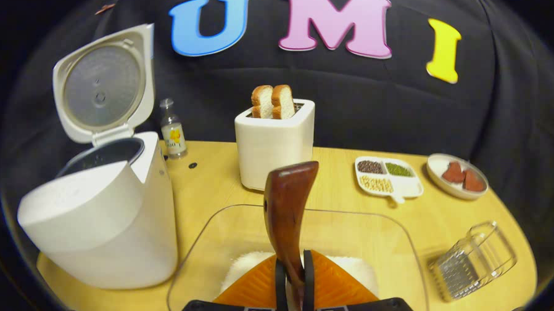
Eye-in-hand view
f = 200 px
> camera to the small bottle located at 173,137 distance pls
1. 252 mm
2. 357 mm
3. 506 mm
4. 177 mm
3
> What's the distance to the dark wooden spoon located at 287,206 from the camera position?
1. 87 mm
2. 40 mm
1
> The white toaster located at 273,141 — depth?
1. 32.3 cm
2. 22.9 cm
1
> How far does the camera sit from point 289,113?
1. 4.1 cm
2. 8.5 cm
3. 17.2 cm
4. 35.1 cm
4
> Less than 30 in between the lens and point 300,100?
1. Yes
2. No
1
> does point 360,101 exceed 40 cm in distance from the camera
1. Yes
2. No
1
